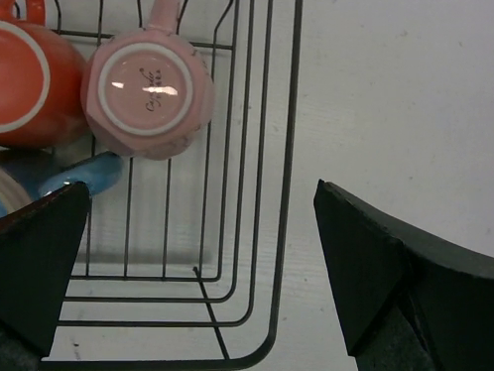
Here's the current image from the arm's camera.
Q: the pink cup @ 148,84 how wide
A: 6.6cm
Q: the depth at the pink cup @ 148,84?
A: 19.8cm
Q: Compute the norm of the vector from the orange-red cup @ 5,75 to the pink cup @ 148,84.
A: 7.2cm
